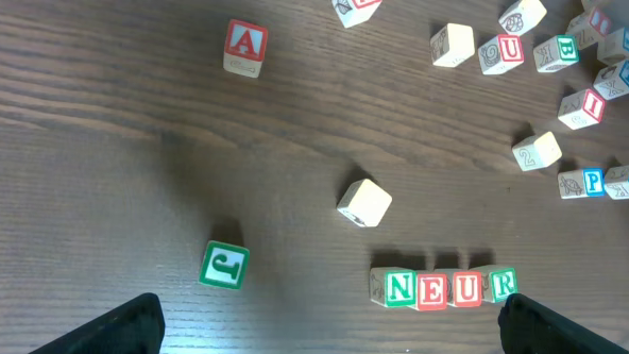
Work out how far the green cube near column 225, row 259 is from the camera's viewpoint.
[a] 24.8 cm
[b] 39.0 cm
a

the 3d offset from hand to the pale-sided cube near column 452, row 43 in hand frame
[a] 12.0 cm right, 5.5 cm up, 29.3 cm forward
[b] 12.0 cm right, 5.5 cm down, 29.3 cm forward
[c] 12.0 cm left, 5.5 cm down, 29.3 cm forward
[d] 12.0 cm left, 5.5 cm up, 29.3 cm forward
a

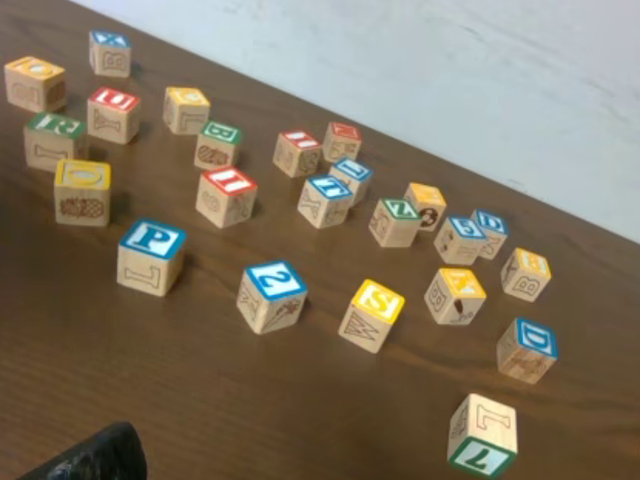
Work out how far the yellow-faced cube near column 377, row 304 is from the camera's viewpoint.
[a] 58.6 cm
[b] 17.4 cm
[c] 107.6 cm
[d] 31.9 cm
d

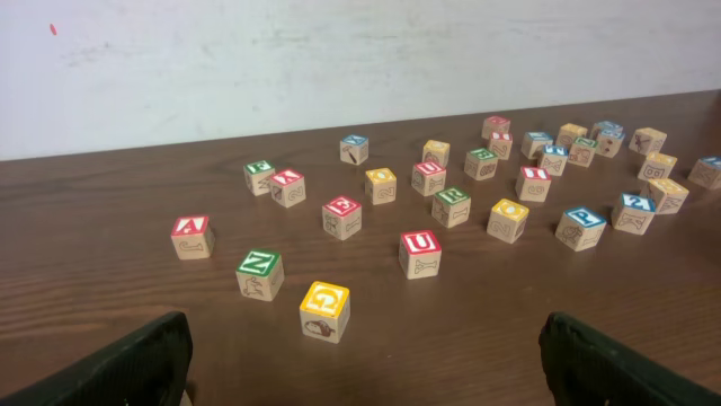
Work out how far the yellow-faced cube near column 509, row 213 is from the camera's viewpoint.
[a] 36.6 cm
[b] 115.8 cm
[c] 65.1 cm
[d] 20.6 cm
a

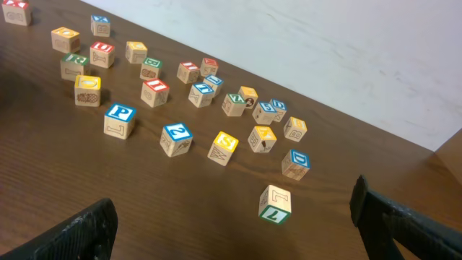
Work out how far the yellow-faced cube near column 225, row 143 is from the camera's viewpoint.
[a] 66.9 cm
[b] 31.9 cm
b

